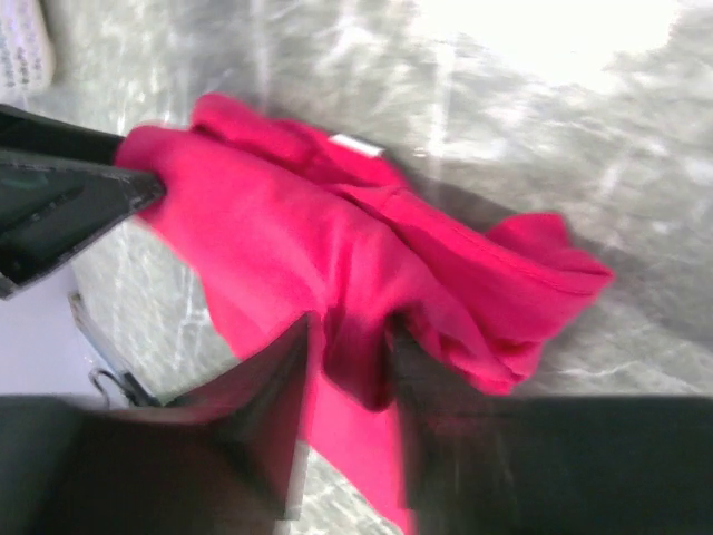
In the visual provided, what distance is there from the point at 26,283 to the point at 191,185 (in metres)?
0.09

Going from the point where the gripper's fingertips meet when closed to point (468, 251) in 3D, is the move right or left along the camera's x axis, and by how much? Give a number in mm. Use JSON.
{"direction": "right", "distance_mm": 39}

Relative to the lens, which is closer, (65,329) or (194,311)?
(194,311)

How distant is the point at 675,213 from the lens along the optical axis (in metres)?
0.13

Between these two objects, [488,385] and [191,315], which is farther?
[191,315]

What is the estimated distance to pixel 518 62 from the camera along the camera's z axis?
0.465ft

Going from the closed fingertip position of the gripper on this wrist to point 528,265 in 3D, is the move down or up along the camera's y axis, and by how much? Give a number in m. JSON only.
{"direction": "up", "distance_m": 0.018}

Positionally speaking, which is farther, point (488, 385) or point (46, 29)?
point (46, 29)

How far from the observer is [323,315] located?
146 millimetres

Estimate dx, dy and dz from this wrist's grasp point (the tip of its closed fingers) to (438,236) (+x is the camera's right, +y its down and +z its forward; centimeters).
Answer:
(3.0, -2.8, 0.0)

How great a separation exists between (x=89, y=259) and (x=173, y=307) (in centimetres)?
24.2

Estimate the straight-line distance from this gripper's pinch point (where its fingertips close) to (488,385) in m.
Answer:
0.06

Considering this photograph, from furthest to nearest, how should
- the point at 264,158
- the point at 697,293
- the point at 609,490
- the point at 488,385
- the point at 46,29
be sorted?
the point at 46,29, the point at 264,158, the point at 488,385, the point at 697,293, the point at 609,490

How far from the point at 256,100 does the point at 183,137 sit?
0.153ft

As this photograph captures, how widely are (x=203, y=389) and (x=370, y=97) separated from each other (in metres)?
0.14

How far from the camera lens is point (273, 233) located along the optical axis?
165 mm

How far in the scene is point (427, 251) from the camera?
15.1cm

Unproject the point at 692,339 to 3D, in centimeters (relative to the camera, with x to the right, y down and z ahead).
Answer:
(10.3, 2.3, 13.6)

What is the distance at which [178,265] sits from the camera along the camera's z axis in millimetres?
387

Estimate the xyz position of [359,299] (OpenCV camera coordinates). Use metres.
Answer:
(-0.002, 0.011, 0.137)

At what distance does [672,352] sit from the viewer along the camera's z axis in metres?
0.14

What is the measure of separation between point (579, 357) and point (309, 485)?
28.6 centimetres

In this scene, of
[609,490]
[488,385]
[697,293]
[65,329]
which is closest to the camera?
[609,490]

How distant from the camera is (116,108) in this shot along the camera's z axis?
14.14 inches

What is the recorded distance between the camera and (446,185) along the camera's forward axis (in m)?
0.18

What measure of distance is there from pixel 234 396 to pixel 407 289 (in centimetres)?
6.8

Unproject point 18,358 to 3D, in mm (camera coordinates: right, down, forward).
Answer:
(-582, 156, 726)
